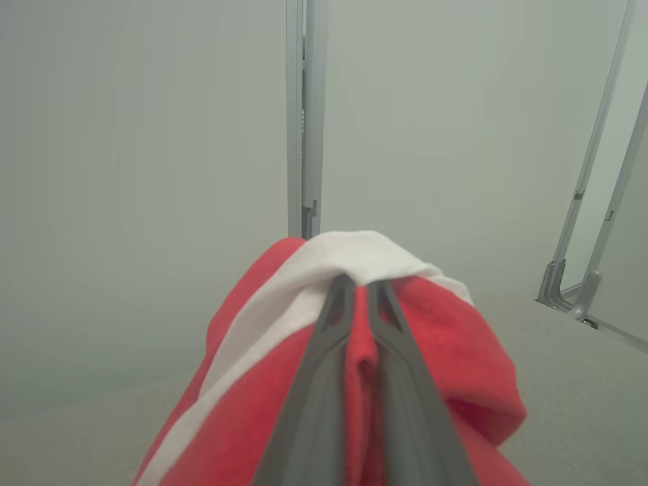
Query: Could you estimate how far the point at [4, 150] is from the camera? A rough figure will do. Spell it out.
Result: Forty-seven centimetres.
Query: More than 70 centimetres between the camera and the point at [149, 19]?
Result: Nope.
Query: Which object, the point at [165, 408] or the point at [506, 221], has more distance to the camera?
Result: The point at [506, 221].
